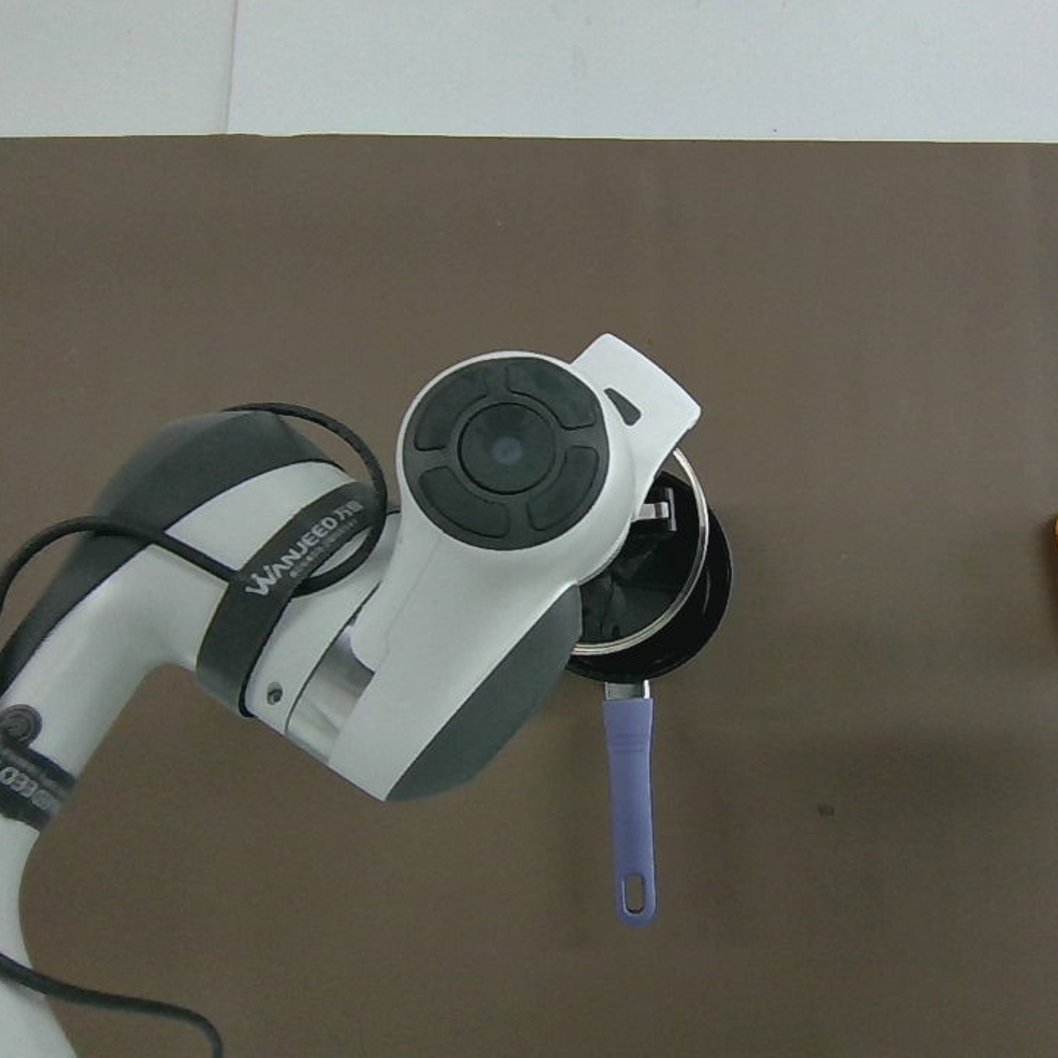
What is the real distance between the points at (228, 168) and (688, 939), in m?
0.795
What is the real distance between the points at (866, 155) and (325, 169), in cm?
49.8
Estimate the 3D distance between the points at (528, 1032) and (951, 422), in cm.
62.9
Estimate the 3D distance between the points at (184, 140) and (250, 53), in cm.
10.2
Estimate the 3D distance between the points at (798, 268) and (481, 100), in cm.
33.4
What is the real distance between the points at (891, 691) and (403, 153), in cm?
65.2
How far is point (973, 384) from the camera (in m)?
0.899
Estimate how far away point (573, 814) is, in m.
0.850
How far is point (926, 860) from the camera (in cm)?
84.9
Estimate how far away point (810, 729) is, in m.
0.858
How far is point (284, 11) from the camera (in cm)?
95.0
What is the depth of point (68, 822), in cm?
82.8
